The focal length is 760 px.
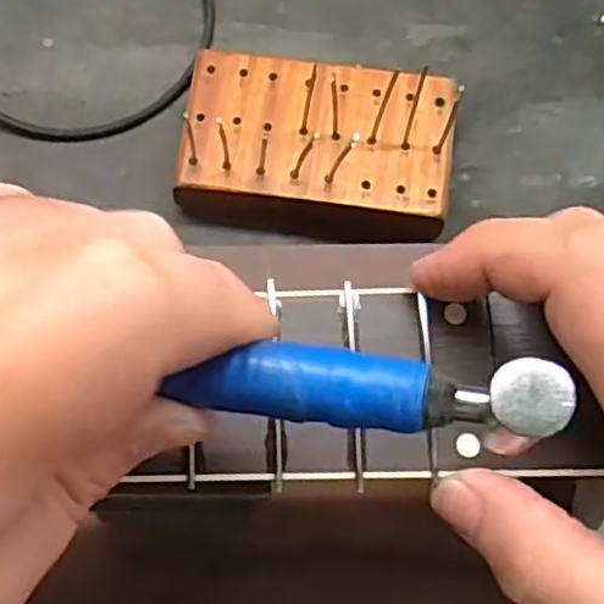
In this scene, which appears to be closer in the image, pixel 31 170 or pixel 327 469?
pixel 327 469

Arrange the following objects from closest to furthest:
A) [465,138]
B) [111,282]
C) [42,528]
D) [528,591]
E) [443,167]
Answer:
[111,282] → [42,528] → [528,591] → [443,167] → [465,138]

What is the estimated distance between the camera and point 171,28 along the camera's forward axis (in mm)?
393

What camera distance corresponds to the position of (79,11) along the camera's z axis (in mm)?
394

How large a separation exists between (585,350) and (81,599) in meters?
0.208

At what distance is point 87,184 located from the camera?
364mm

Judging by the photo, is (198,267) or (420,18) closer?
(198,267)

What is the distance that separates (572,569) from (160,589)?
159mm

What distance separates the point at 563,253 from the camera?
0.182 m

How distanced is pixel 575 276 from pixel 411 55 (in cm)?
24.6

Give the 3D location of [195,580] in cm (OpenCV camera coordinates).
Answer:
(-4.0, 10.5, 28.1)

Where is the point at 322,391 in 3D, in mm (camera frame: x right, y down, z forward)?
(4, 16, 139)

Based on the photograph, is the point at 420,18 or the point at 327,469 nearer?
the point at 327,469

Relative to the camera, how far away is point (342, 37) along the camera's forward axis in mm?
403

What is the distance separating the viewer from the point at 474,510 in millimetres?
199

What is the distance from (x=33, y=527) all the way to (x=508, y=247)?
0.127m

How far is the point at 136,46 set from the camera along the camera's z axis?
388mm

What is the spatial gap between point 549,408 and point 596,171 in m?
0.295

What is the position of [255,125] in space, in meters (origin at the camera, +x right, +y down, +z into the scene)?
(-0.021, -0.080, 0.351)

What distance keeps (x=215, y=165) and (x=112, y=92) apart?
7.8 centimetres

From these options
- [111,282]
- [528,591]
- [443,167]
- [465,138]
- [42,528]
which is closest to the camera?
[111,282]

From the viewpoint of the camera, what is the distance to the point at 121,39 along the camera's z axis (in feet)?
1.275

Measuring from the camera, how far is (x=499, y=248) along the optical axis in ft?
0.631
